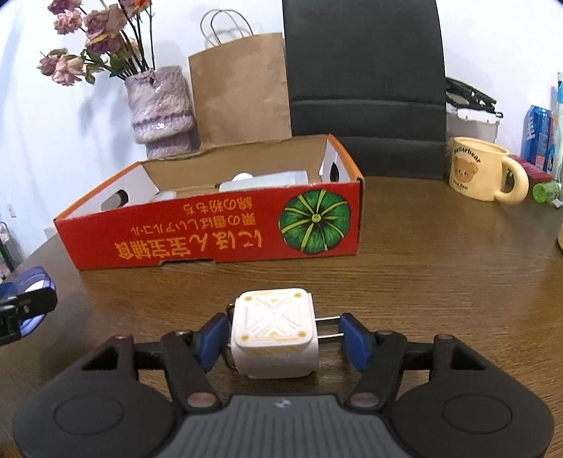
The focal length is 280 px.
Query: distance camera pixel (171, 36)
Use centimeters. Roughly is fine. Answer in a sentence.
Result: In camera coordinates, pixel (171, 36) has a depth of 48 cm.
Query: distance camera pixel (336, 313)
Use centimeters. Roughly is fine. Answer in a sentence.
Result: In camera coordinates, pixel (336, 313) has a depth of 18 cm.
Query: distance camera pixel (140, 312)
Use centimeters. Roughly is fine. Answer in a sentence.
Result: In camera coordinates, pixel (140, 312) has a depth of 20 cm.
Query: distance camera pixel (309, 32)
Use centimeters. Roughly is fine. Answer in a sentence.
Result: In camera coordinates, pixel (309, 32) has a depth of 36 cm.
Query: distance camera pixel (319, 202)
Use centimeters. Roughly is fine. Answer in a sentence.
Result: In camera coordinates, pixel (319, 202) has a depth of 22 cm.
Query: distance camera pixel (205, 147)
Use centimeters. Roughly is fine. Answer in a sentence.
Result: In camera coordinates, pixel (205, 147) has a depth of 55 cm.
